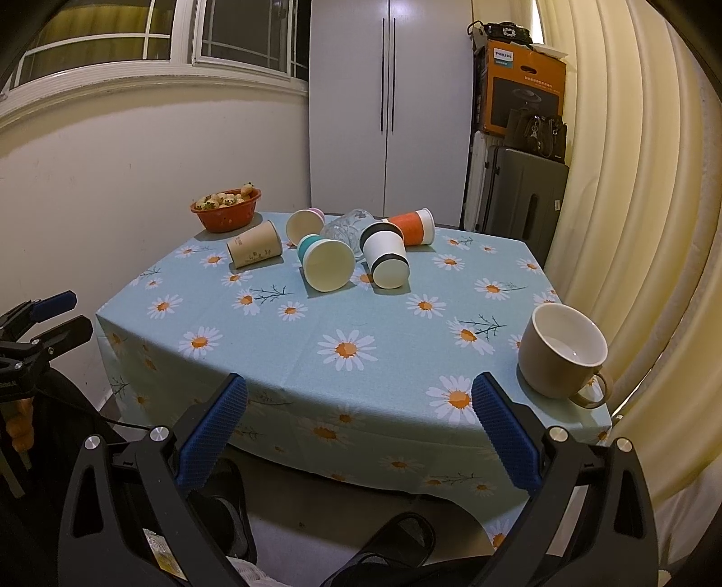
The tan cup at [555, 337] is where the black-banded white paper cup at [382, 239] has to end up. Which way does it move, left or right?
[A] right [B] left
[A] right

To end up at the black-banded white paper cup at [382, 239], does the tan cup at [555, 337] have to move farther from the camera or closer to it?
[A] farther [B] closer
[A] farther

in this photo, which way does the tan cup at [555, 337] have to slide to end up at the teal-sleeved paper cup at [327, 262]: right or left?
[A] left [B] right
[A] left

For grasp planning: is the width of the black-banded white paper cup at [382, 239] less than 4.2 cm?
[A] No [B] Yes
[A] No

